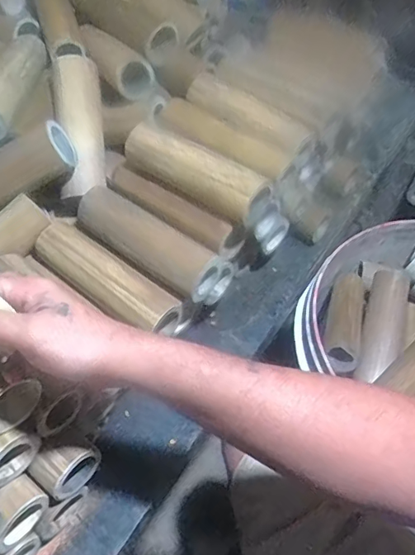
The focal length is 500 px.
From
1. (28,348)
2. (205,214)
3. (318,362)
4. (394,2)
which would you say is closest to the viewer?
(28,348)

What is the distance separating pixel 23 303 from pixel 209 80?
417 millimetres

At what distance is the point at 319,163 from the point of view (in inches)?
26.84

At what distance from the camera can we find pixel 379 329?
67.3 cm

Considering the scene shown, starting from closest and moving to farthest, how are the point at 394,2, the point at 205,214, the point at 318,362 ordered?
the point at 205,214, the point at 318,362, the point at 394,2

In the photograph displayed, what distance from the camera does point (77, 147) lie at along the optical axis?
59.1cm

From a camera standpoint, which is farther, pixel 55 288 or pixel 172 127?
pixel 172 127

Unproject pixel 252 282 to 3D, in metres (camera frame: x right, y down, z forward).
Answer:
(0.062, 0.007, 0.677)

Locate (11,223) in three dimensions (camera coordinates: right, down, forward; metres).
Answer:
(-0.215, -0.060, 0.543)

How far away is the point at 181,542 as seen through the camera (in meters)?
0.947

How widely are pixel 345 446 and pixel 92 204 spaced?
38.2 centimetres

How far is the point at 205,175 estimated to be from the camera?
534mm

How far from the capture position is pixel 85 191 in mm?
589

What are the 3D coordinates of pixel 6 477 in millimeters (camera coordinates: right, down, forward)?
(-169, 168, 419)

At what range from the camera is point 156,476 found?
0.972 meters

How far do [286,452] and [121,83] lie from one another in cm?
46.9

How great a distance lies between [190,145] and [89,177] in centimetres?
13.4

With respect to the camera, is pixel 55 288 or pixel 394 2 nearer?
pixel 55 288

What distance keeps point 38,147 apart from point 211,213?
0.666 ft

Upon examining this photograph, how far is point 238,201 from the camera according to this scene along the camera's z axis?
519 millimetres

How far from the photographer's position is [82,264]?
52.0 cm

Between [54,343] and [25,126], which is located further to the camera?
[25,126]

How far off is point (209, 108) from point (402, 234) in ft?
1.239
